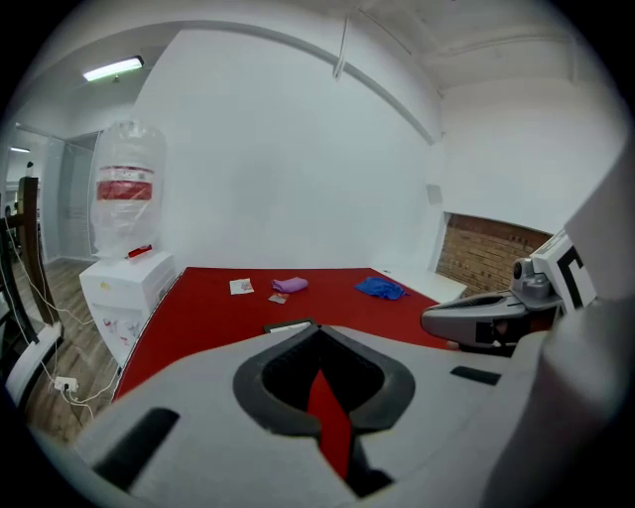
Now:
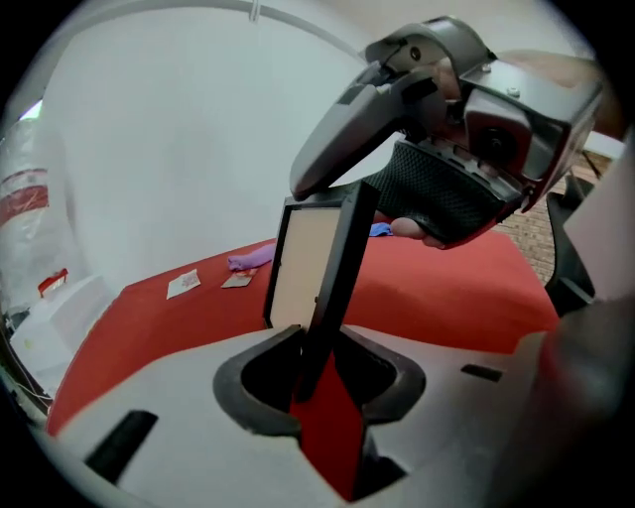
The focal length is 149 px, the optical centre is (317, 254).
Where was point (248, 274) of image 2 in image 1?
[284, 296]
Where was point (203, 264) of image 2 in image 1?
[253, 274]
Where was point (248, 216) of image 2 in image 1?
[290, 250]
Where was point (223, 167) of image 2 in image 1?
[285, 211]
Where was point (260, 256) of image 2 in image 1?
[293, 286]
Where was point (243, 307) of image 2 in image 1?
[281, 316]
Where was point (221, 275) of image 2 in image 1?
[268, 290]
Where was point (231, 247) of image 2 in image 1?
[272, 266]
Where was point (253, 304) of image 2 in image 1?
[286, 316]
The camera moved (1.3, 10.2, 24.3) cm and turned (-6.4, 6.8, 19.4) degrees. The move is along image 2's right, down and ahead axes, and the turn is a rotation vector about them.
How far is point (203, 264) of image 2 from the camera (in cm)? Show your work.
Same point in image 1: (253, 274)
Lens distortion: too large to triangulate
Depth ≈ 41.5 cm
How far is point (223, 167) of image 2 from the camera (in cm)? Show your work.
Same point in image 1: (285, 211)
Lens distortion: too large to triangulate
Depth ≈ 44.5 cm
